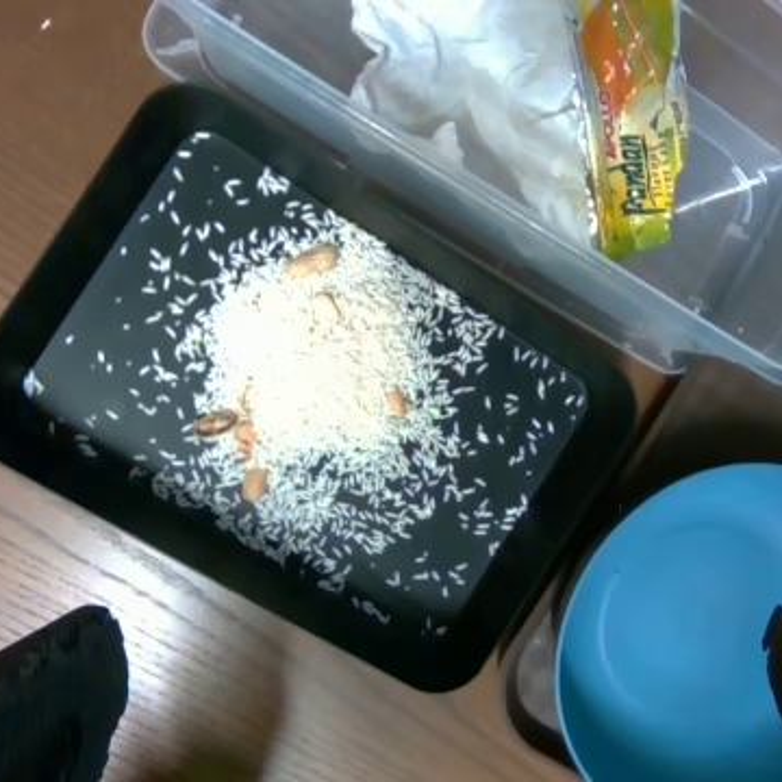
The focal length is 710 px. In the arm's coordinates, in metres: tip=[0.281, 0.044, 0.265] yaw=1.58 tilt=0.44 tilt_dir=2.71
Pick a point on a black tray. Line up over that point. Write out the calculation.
Black tray: at (38, 442)
Spot straight below the gripper: (334, 427)
Offset right in the image ≈ -0.141 m
Offset up in the image ≈ -0.006 m
Image right, in the arm's axes = (cos(yaw), sin(yaw)) = (cos(1.58), sin(1.58)) = (-0.009, 1.000)
Image up, in the arm's axes = (-sin(yaw), cos(yaw)) = (-1.000, -0.009)
Move = offset right · image right + offset up · image up = -0.141 · (-0.009, 1.000) + (-0.006) · (-1.000, -0.009) = (0.007, -0.141) m
Target = tip + move = (0.281, 0.044) + (0.007, -0.141) = (0.288, -0.097) m
Length of the move = √(0.007² + (-0.141)²) = 0.141 m
Lined up before moving (within 0.02 m)? 0.141 ≥ 0.02, so no
